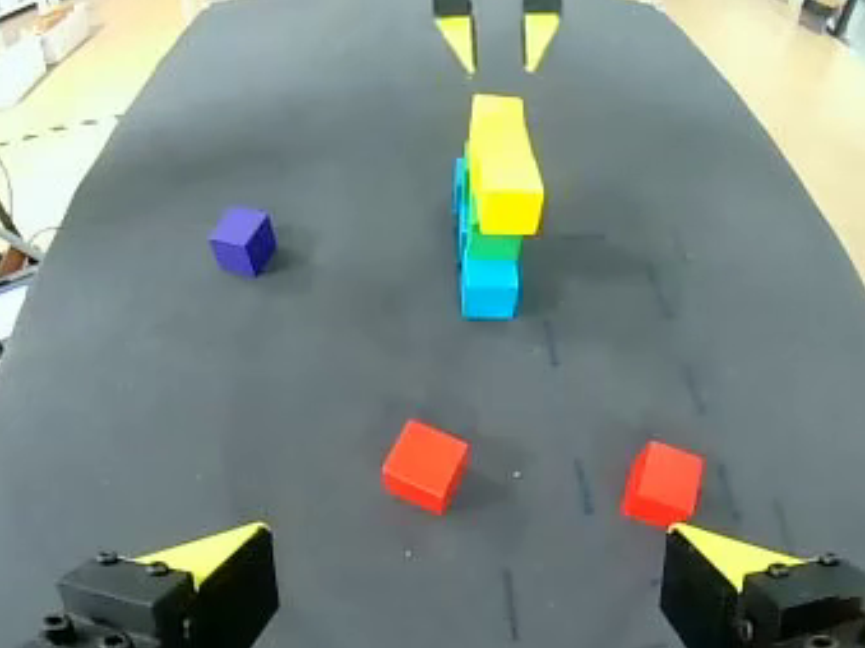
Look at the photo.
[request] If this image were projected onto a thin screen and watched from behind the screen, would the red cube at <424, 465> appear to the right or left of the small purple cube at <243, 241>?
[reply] left
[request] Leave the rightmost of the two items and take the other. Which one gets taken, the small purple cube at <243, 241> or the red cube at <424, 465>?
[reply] the small purple cube
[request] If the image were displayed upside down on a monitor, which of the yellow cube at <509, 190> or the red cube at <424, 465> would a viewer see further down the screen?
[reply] the yellow cube
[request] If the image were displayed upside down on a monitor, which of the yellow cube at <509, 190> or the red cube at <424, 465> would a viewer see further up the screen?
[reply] the red cube
